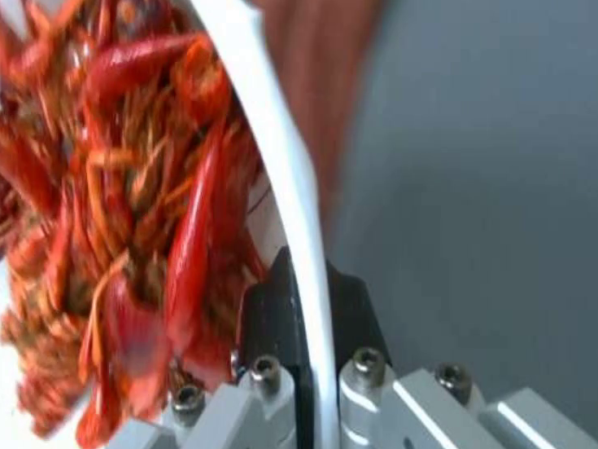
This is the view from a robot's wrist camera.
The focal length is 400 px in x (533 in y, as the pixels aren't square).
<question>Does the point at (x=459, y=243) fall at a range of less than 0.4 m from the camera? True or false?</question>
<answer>True</answer>
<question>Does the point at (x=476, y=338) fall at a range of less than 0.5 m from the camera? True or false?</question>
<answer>True</answer>
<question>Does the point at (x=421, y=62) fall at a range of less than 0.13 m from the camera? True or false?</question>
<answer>False</answer>
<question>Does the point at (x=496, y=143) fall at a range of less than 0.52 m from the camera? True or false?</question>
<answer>True</answer>
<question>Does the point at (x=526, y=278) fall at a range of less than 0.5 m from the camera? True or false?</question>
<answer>True</answer>
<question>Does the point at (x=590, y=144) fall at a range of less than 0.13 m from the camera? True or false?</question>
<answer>False</answer>
